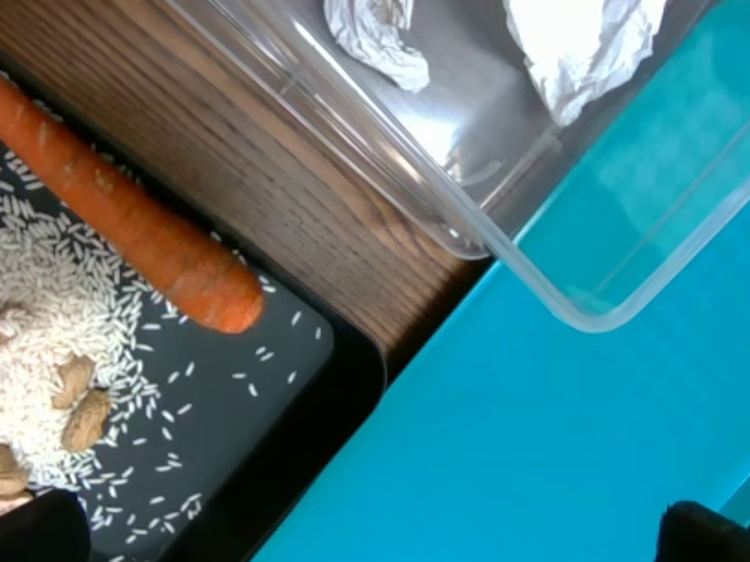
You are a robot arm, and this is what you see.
Q: Based on the wrist camera image, which vertical direction must the end effector shift to point directly at the teal tray located at [468, 531]? Return JSON.
Answer: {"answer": "down"}
What's the range from the camera to the black tray located at [255, 478]? Give it in mm. Return JSON.
Answer: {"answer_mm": 277}
Straight-line distance, gripper fingertips to the carrot located at [177, 257]? Give it in mm. Return JSON.
Answer: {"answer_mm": 147}
400 millimetres forward along the gripper axis — would that still leave it short of the teal tray located at [468, 531]? Return JSON.
Answer: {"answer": false}
The gripper needs to line up with the teal tray located at [468, 531]; what side-to-side move does that take? Give it in mm. Return JSON. Positive means right.
Answer: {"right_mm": 54}
